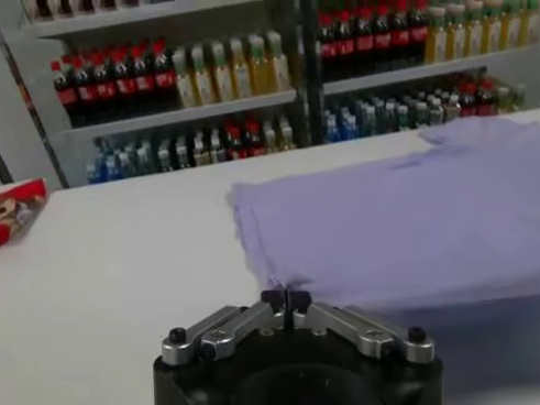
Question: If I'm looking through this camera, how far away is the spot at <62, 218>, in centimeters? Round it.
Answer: 57 cm

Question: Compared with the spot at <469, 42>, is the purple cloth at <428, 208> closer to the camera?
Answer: yes

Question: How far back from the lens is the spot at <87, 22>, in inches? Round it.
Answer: 48 in

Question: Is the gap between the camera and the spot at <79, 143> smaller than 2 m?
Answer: yes

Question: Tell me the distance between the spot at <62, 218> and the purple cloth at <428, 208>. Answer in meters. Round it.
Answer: 0.54 m

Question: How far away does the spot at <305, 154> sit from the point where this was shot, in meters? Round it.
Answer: 0.65 m

